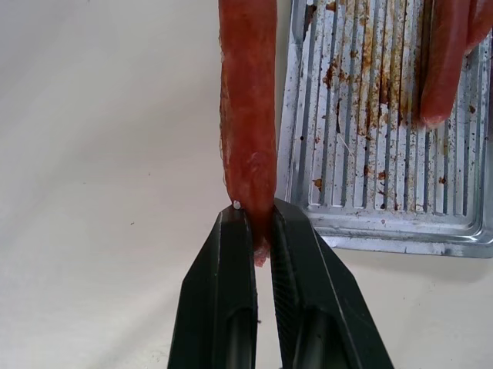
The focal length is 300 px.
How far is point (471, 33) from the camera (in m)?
0.176
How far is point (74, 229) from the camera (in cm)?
16.9
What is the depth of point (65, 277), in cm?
16.8
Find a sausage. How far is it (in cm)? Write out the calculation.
Position in the image: (247, 21)
Edges: (220, 132), (274, 132)
Apparent size = 274 − 220 = 54 px
True size ≈ 1.5 cm
Distance = focal length × true size / apparent size = 300 × 1.5 / 54 = 8.3 cm
